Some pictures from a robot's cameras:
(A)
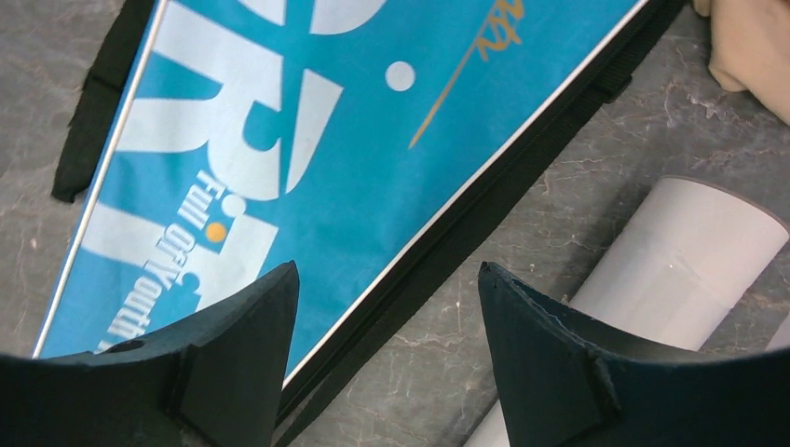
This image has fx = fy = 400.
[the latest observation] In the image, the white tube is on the right.
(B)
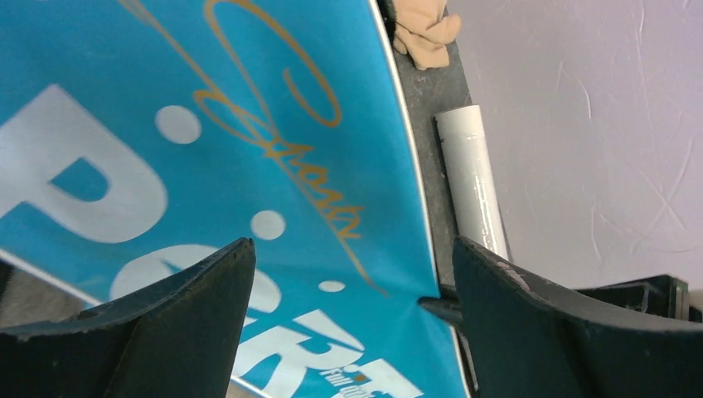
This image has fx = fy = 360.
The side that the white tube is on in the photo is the right.
